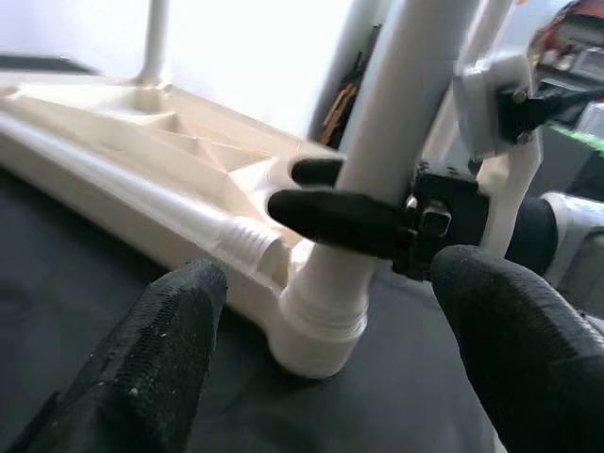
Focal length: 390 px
Pixel (94, 365) and pixel (314, 406): which of them is farther from the lens? Pixel (314, 406)
Check whether pixel (343, 207) lies at a greater depth than pixel (174, 239). No
Let me know whether pixel (511, 91) is farther from the camera than 30 cm. No
Please identify which of pixel (219, 237) and pixel (21, 346) is nearest the camera. Pixel (21, 346)
Estimate how far pixel (94, 365) lies from pixel (314, 406) in the physical scene. Use cm. 18.1 cm
